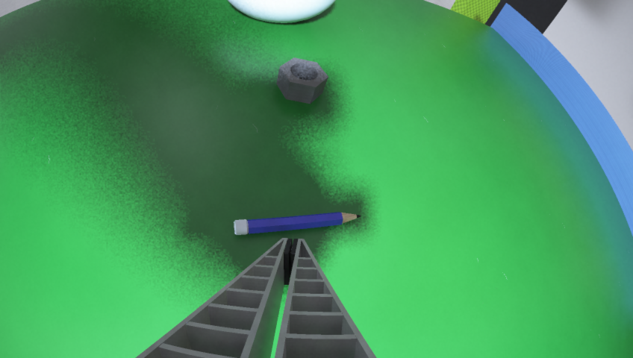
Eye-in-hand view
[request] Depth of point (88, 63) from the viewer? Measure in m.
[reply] 0.201 m
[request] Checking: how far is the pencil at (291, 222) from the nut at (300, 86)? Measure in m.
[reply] 0.118 m
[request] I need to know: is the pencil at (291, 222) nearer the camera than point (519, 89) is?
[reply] yep
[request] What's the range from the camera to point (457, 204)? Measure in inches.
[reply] 8.8 in
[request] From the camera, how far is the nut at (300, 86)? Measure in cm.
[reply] 22.2 cm
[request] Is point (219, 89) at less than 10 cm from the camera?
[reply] nope
